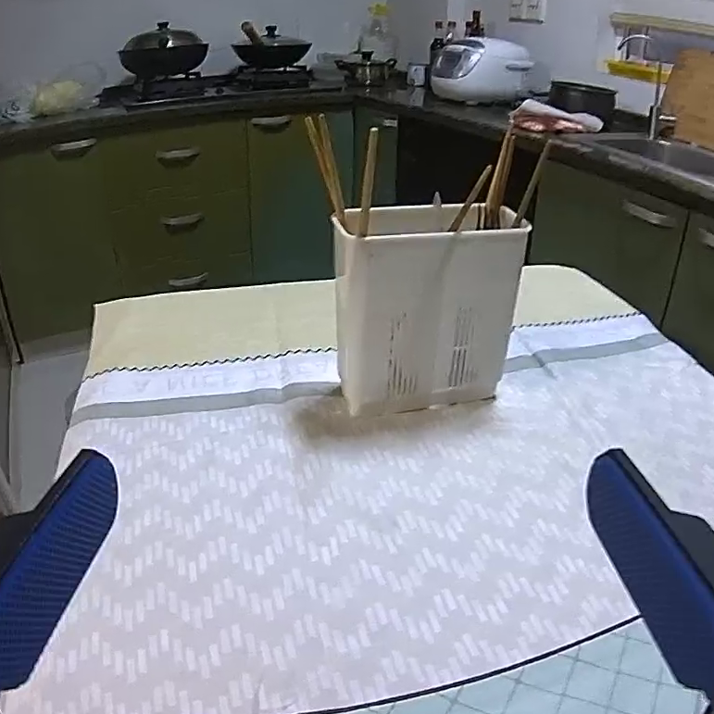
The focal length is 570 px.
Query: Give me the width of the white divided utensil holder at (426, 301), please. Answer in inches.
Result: 5.4 inches.
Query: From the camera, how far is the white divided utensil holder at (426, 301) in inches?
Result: 16.1 inches.
